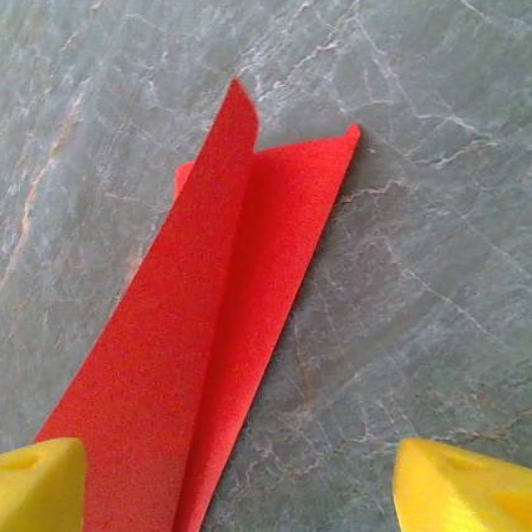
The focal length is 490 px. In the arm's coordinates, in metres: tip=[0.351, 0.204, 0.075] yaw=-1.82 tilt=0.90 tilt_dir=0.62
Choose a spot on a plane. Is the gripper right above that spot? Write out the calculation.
Plane: pixel (197, 344)
Where the gripper would land: (385, 415)
Offset right in the image ≈ -0.053 m
Offset up in the image ≈ 0.018 m
Image right, in the arm's axes = (cos(yaw), sin(yaw)) = (cos(-1.82), sin(-1.82)) = (-0.247, -0.969)
Image up, in the arm's axes = (-sin(yaw), cos(yaw)) = (0.969, -0.247)
Move = offset right · image right + offset up · image up = -0.053 · (-0.247, -0.969) + 0.018 · (0.969, -0.247) = (0.031, 0.047) m
New position = tip + move = (0.351, 0.204) + (0.031, 0.047) = (0.382, 0.251) m
Distance to move = √(0.031² + 0.047²) = 0.056 m
Lined up (within 0.02 m)? 0.056 ≥ 0.02, so no
